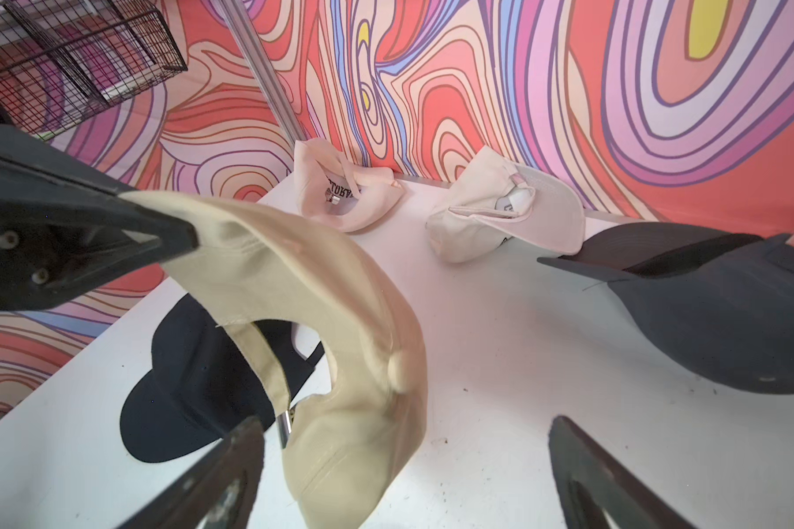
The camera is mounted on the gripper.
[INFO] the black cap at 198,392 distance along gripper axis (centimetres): 15.7
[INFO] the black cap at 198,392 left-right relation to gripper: left
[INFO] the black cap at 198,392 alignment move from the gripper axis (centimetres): left by 22.2 / down by 16.2
